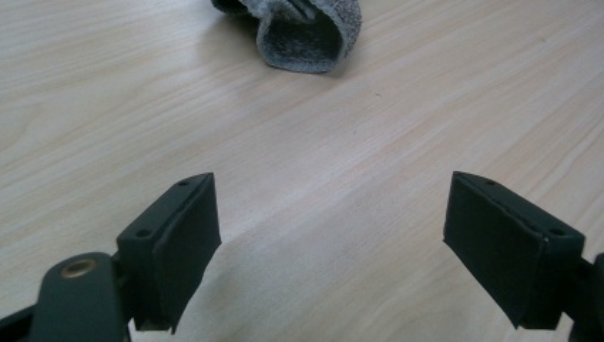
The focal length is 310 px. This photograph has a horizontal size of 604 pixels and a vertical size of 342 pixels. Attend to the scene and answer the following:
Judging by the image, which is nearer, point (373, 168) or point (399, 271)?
point (399, 271)

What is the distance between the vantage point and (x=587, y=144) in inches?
6.99

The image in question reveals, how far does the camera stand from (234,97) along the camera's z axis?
0.535 feet

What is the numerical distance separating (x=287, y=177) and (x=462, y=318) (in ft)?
0.308

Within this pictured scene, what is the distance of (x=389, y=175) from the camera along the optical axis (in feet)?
0.497

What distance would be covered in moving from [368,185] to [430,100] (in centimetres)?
7.2

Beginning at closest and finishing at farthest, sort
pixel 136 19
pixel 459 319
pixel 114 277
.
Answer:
pixel 114 277
pixel 459 319
pixel 136 19

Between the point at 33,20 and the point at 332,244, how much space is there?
20.3 cm

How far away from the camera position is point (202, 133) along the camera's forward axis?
15.0 centimetres

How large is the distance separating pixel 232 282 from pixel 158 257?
0.062 m

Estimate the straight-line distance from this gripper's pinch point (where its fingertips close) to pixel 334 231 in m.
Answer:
0.029

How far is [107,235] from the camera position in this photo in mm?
123

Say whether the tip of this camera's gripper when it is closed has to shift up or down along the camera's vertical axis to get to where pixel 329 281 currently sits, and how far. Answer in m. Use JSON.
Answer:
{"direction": "down", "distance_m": 0.037}

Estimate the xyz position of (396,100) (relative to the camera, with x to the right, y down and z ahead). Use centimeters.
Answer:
(5.4, -4.0, 17.6)

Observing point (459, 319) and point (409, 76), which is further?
point (409, 76)

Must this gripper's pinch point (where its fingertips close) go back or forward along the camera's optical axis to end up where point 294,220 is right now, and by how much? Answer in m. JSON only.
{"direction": "forward", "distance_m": 0.022}

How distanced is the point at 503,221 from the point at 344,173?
0.082 m

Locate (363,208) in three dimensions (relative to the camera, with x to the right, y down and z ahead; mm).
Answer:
(28, 17, 142)

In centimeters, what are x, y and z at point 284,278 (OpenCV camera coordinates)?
(-0.7, 4.3, 12.3)

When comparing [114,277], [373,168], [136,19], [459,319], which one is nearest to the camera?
[114,277]

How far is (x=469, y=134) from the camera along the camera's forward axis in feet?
0.559

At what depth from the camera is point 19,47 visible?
0.161 m

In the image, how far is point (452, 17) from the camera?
0.221 m

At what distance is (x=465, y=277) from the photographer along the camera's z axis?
13.2 centimetres

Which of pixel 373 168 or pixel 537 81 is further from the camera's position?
pixel 537 81

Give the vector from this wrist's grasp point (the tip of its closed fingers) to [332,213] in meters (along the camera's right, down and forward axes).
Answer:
(0.004, 0.011, 0.025)

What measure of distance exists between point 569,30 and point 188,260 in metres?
0.304
